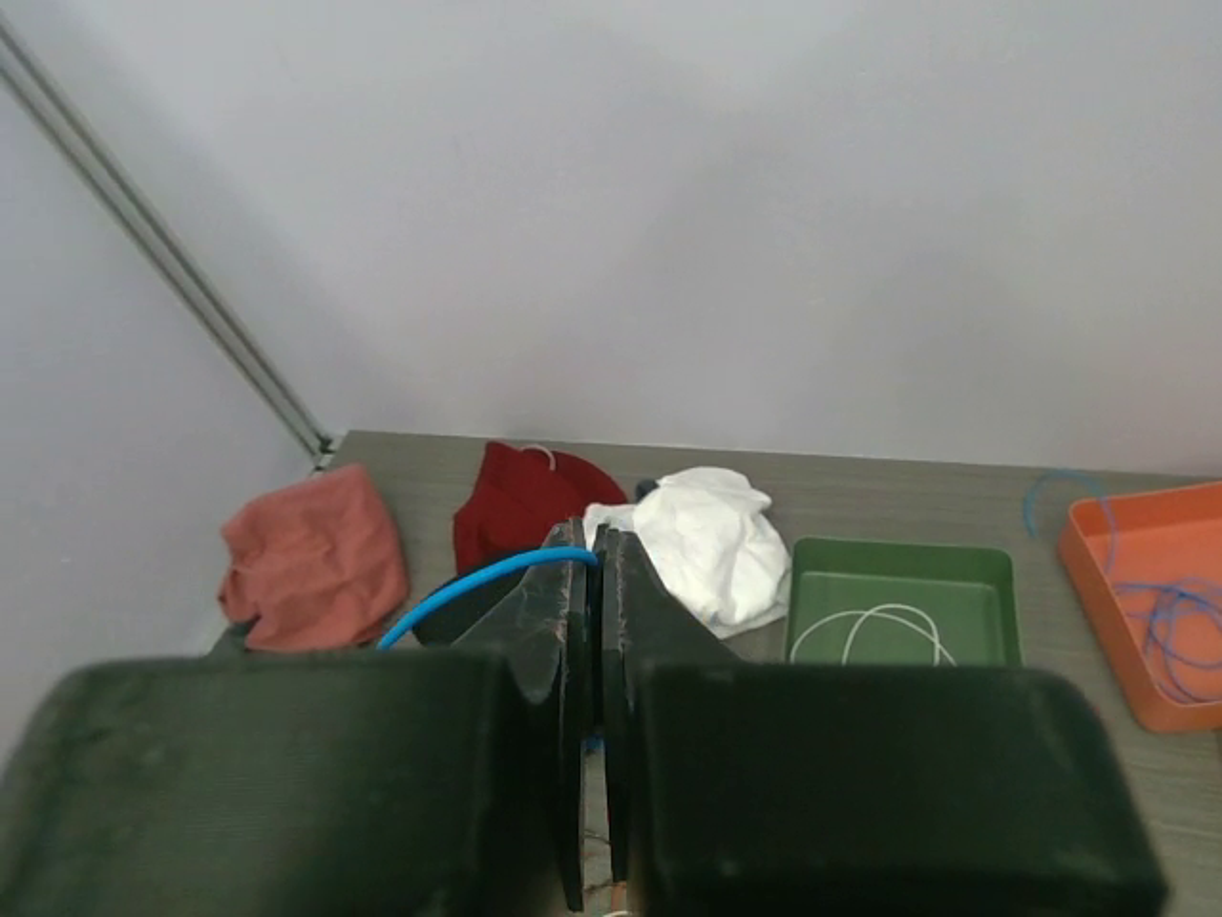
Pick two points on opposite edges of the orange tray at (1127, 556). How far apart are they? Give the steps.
Actual size ≈ 19.1 cm
Opposite edges: (1139, 493), (1139, 723)
Size in the image = 723 - 493 = 230 px
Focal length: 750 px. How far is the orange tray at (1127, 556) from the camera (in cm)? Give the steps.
Depth = focal length · actual size / size in the image = 750 · 19.1 / 230 = 62.3 cm
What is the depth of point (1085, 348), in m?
0.61
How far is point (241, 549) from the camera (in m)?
0.74
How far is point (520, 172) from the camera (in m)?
0.62
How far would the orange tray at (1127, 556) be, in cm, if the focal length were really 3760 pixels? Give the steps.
Depth = focal length · actual size / size in the image = 3760 · 19.1 / 230 = 312.2 cm
